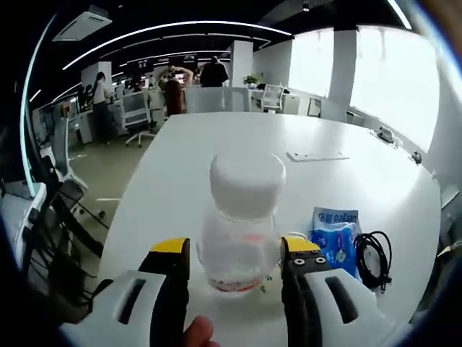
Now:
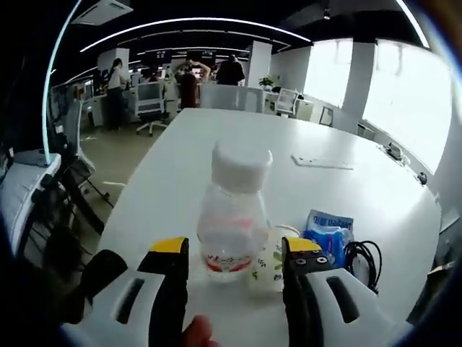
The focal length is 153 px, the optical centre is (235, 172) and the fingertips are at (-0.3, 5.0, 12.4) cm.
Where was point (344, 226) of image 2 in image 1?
[350, 220]
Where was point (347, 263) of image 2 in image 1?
[358, 256]
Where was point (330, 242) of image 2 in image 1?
[340, 238]
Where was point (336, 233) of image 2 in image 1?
[344, 229]
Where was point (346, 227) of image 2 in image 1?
[353, 220]
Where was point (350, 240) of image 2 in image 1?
[358, 233]
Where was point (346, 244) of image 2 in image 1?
[355, 238]
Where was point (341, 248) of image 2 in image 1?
[350, 243]
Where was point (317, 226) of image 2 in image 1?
[324, 224]
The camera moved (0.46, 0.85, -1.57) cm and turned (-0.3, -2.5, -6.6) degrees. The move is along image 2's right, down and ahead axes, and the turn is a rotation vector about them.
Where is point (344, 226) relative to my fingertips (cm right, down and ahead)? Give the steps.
In image 1: (350, 220)
Lens distortion: too large to triangulate
Estimated depth ≈ 22.3 cm
Right of the camera ≈ 20.8 cm
Down from the camera ≈ 10.3 cm
From the fingertips = (right, down, depth) - fingertips = (20.8, 10.3, 22.3) - (-0.3, 5.0, 12.4) = (21.1, 5.3, 9.9) cm
Would closing now pinch that exact spot? no
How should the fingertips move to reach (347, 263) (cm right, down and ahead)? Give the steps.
In image 1: (358, 256)
Lens distortion: too large to triangulate
Estimated depth ≈ 15.2 cm
Right of the camera ≈ 16.9 cm
Down from the camera ≈ 13.7 cm
From the fingertips = (right, down, depth) - fingertips = (16.9, 13.7, 15.2) - (-0.3, 5.0, 12.4) = (17.2, 8.7, 2.8) cm
Would closing now pinch that exact spot? no
